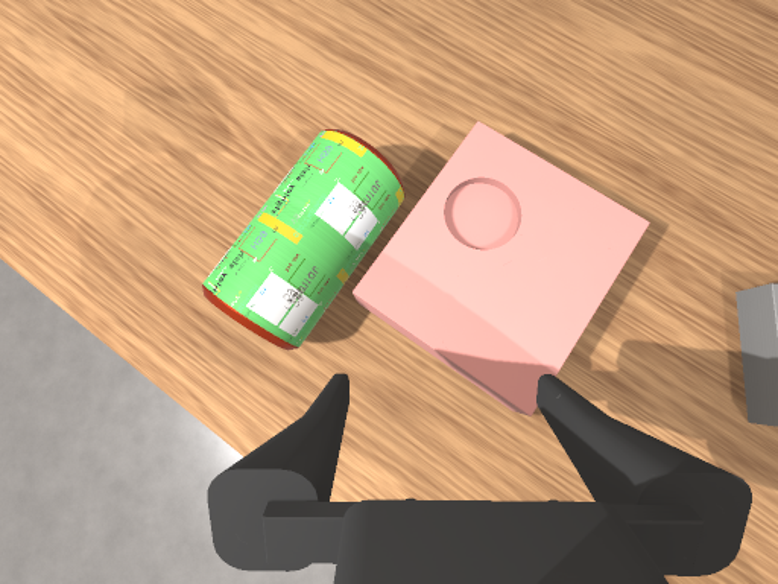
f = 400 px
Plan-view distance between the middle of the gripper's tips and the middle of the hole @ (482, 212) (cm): 11 centimeters
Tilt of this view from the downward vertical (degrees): 12 deg
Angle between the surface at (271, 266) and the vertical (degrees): 82 deg
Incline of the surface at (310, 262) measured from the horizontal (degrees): 35 deg
